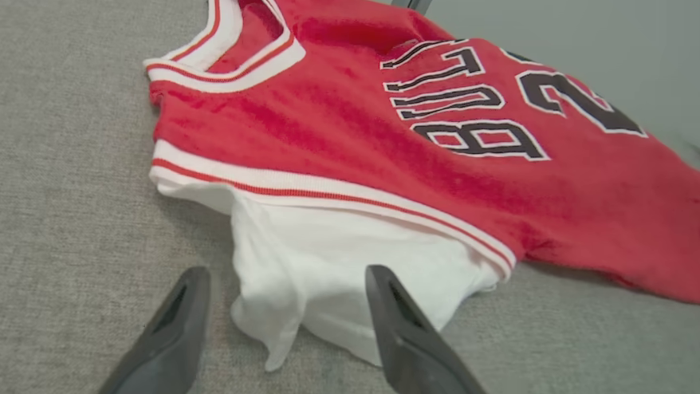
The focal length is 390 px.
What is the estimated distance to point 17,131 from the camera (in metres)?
0.146

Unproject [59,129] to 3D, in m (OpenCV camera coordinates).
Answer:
(-0.122, -0.029, 0.154)

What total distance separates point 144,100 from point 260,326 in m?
0.130

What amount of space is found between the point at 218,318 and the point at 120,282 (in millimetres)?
35

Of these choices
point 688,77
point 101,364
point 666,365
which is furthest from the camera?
point 688,77

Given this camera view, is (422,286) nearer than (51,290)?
No

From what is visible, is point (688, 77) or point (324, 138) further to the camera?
point (688, 77)

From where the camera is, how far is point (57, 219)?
0.417 ft

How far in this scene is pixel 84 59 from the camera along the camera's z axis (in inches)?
7.60

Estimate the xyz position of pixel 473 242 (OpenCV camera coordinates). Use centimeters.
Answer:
(5.4, 2.0, 17.9)

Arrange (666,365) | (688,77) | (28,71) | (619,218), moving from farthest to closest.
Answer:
(688,77) > (619,218) > (666,365) > (28,71)

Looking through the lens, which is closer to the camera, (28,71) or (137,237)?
(137,237)

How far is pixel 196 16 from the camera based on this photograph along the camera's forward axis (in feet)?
0.886

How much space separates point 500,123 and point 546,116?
30 mm

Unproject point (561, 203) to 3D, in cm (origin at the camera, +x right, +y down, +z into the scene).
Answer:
(11.0, 0.5, 22.1)

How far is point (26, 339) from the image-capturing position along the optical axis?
100 mm

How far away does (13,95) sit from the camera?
159mm

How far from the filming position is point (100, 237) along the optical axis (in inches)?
5.08

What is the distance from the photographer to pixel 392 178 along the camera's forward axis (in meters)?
0.196

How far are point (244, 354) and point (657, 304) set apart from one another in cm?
22.2

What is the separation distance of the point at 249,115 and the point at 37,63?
10.6cm

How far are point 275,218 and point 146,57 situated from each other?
0.434ft

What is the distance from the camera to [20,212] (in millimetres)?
124
